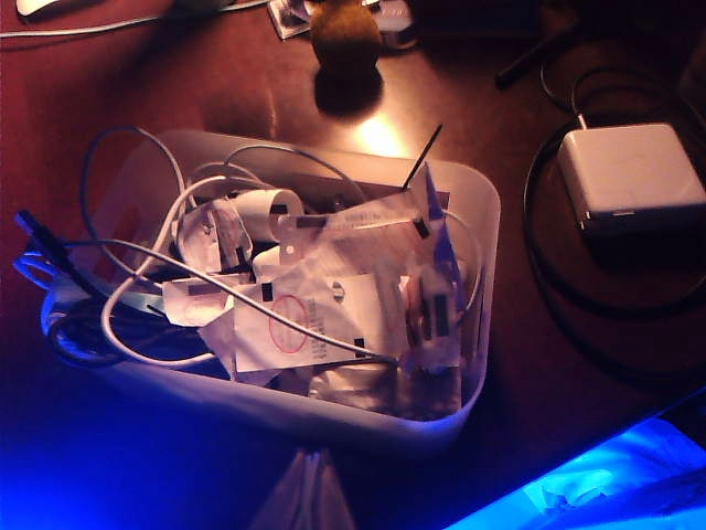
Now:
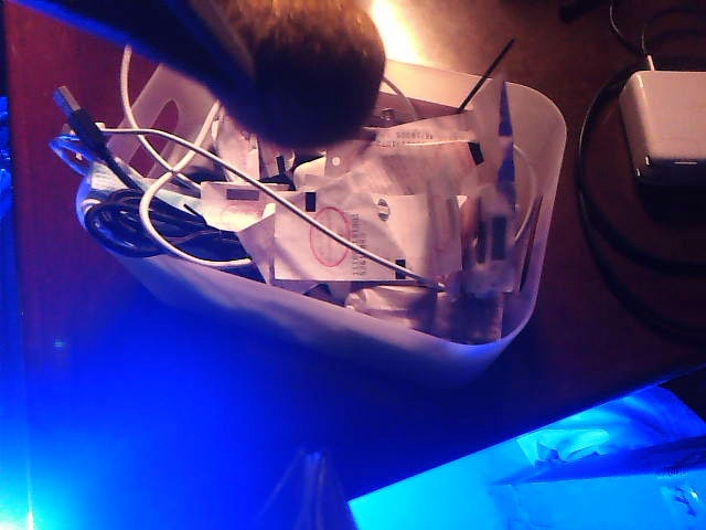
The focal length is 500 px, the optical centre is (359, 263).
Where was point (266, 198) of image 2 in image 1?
[225, 291]
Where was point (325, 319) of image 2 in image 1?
[290, 407]
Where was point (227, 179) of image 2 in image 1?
[189, 275]
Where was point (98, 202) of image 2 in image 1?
[63, 315]
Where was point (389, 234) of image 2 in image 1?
[346, 315]
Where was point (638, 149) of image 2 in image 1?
[579, 204]
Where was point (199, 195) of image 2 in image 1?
[162, 294]
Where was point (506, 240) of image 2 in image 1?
[449, 316]
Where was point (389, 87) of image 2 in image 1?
[336, 174]
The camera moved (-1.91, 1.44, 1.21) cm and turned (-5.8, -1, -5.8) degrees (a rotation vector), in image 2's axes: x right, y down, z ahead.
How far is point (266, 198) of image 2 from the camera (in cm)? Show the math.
Match in image 1: (225, 291)
Lens distortion: small
With the camera's turn undone = (225, 291) rotated by (5.8, 1, 5.8) degrees = (235, 227)
Shift in x = 235 − 266 = -31 px
Pixels from centre = 235 − 359 = -124 px
Depth = (focal length × move right − pixels from centre × move ahead) / shift = (500 × (-1.91) − (-124) × 1.21) / (-31) = (-955 − (-150.04)) / (-31) = -804.96 / (-31) = 26.0 cm
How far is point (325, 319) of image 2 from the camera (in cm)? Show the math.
Match in image 1: (290, 407)
Lens distortion: small
With the camera's turn undone = (290, 407) rotated by (5.8, 1, 5.8) degrees = (289, 346)
Shift in x = 289 − 325 = -36 px
Pixels from centre = 289 − 359 = -70 px
Depth = (focal length × move right − pixels from centre × move ahead) / shift = (500 × (-1.91) − (-70) × 1.21) / (-36) = (-955 − (-84.7)) / (-36) = -870.3 / (-36) = 24.2 cm
